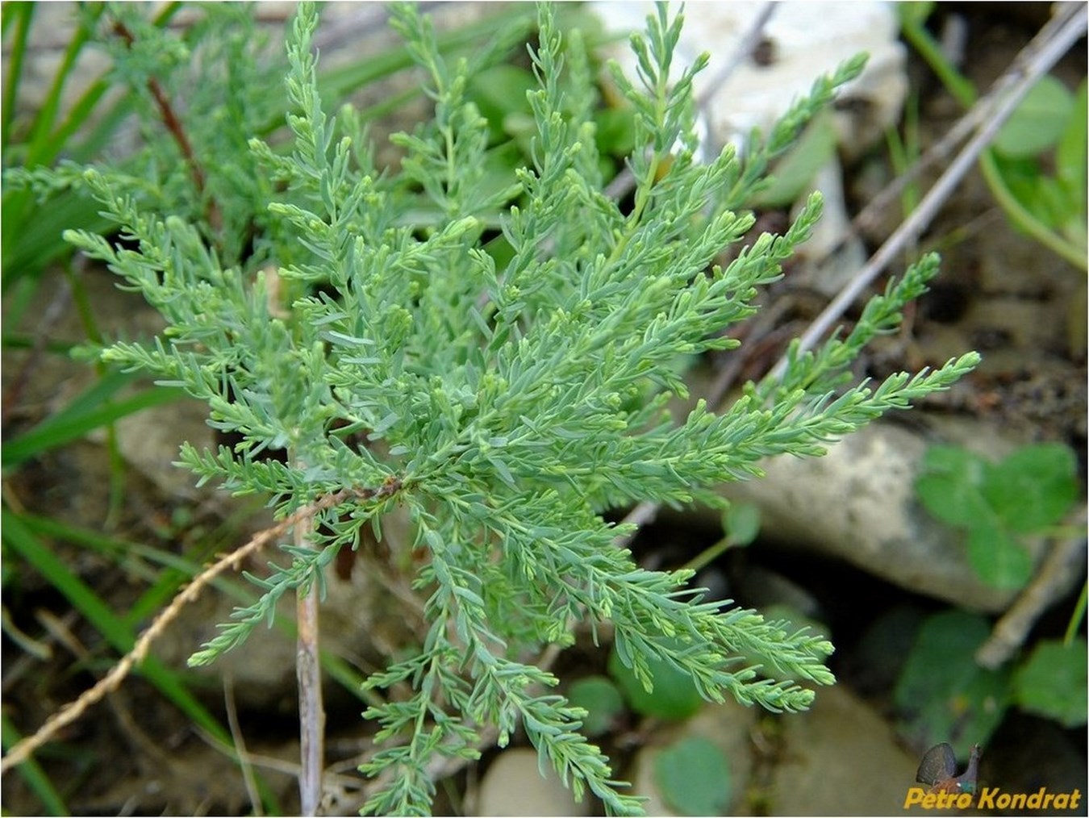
[request] How broad is the broad green leaf at (951,684)?
[reply] About 2.5 cm, judging by the image.
[request] How far into the scene is the broad green leaf at (951,684), counting from the camera?
[reply] That's 34.9 cm.
